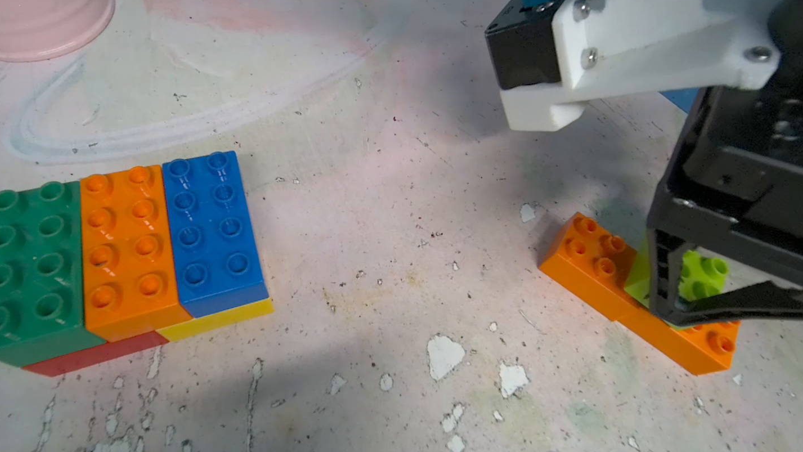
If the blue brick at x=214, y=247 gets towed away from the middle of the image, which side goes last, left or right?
right
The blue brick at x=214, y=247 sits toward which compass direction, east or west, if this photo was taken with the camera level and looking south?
east
